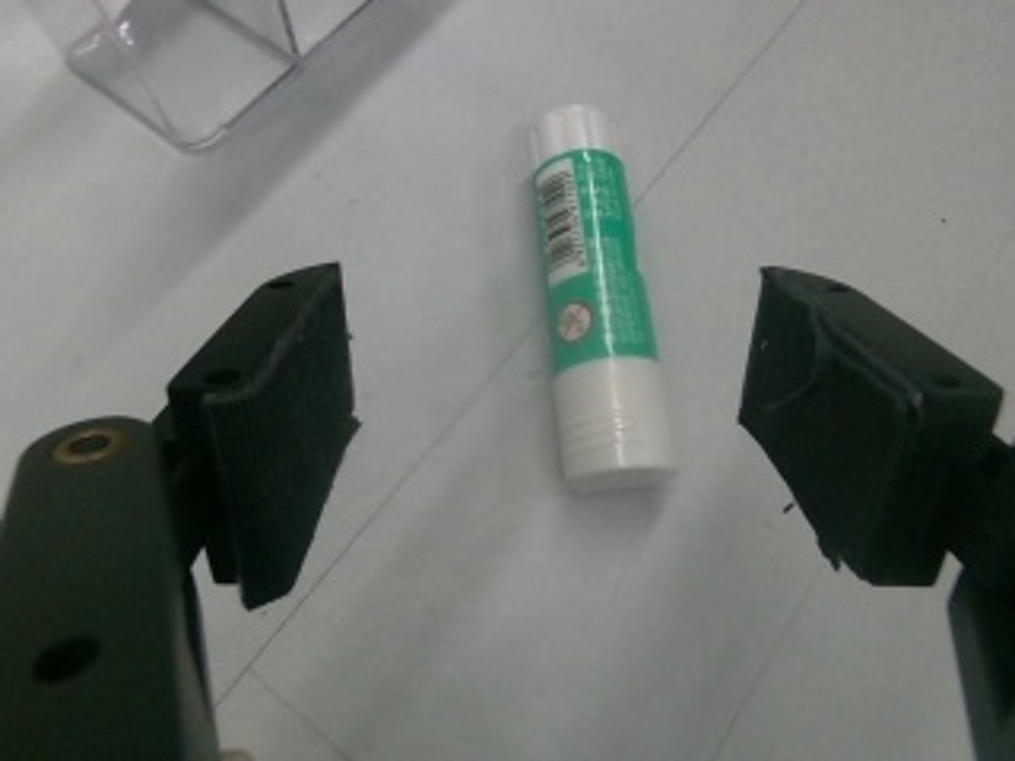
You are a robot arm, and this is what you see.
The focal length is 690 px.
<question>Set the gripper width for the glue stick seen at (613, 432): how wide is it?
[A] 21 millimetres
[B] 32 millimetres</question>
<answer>A</answer>
